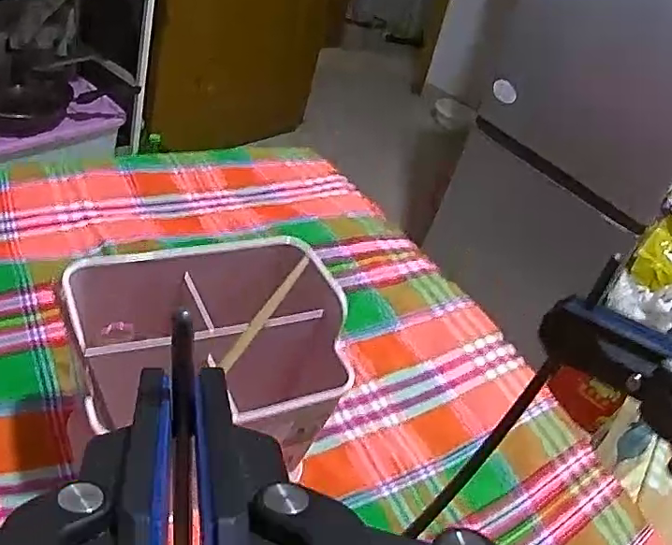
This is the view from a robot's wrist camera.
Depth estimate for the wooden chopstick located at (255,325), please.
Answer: 0.30 metres
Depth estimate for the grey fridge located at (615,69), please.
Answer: 1.06 metres
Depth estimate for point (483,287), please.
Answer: 1.45 metres
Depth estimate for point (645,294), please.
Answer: 1.32 metres
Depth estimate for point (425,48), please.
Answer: 3.15 metres
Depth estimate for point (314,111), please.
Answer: 2.60 metres
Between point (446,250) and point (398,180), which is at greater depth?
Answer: point (398,180)
